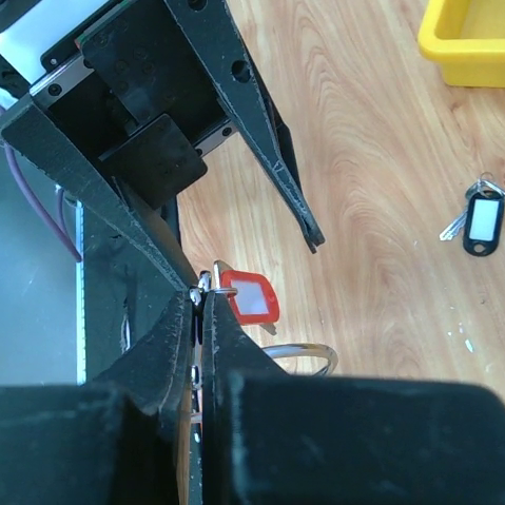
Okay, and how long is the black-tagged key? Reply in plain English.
Judging from the image, the black-tagged key is about 4.7 cm long.
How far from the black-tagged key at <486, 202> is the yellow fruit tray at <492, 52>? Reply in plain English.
As the crow flies, the yellow fruit tray at <492, 52> to the black-tagged key at <486, 202> is 10.0 cm.
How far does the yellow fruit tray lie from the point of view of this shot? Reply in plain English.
Relative to the camera, the yellow fruit tray sits at a depth of 29.1 cm.
